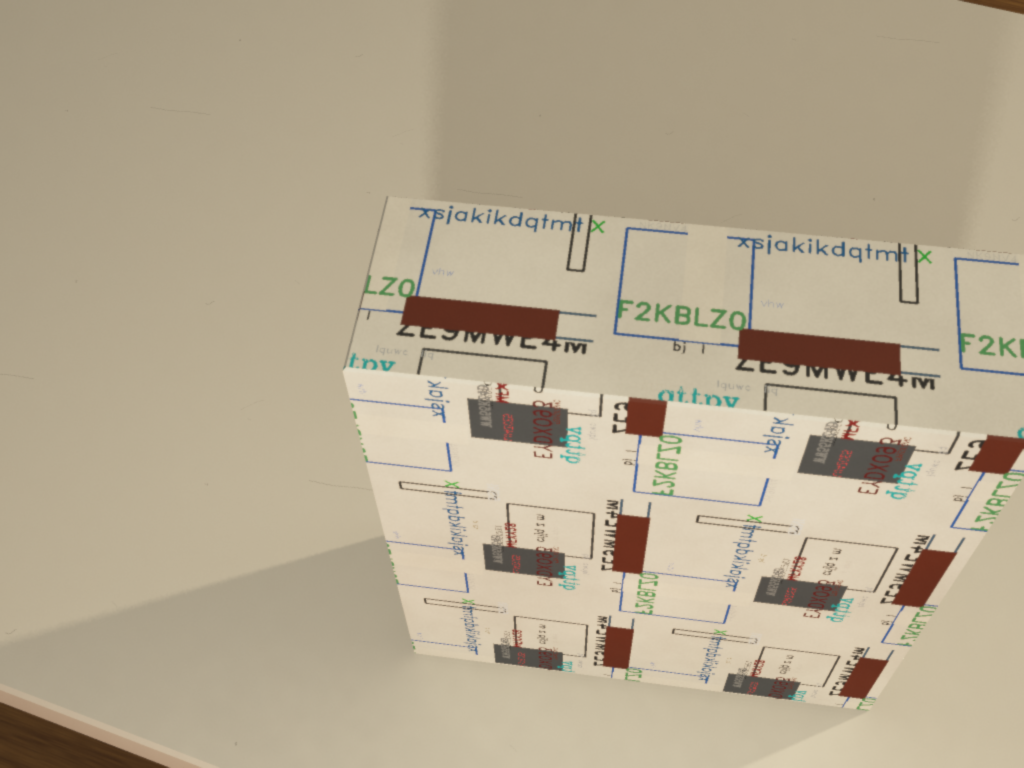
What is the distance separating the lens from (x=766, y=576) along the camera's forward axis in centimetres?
40.4

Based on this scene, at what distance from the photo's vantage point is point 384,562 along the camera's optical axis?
0.532 meters

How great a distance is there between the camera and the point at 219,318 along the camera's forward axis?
0.602 m

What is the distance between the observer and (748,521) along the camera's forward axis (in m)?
0.374

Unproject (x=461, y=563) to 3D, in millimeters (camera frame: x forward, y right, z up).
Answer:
(429, -17, -60)

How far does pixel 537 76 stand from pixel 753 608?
356mm

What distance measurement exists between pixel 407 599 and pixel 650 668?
99 millimetres

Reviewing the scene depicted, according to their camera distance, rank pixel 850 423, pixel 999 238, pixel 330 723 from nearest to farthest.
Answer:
pixel 850 423, pixel 330 723, pixel 999 238

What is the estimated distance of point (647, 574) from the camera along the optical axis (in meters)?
0.415

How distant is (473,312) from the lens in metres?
0.343

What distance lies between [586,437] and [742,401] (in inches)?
1.76

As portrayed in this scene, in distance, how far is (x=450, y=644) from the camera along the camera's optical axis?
49.6 centimetres

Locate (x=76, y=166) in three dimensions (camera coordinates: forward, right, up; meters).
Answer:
(0.655, -0.224, 0.112)

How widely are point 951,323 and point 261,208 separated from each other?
392 millimetres

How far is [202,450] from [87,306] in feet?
0.338

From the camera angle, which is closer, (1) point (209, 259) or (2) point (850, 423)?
(2) point (850, 423)

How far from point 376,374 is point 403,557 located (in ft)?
0.378

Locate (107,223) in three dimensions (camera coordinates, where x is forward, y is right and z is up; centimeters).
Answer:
(63.5, -20.1, 8.0)

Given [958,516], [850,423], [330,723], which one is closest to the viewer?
[850,423]

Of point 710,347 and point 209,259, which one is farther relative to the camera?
point 209,259

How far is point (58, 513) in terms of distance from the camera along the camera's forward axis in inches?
21.60

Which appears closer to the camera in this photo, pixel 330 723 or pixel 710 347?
pixel 710 347

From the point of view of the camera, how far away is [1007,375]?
328mm
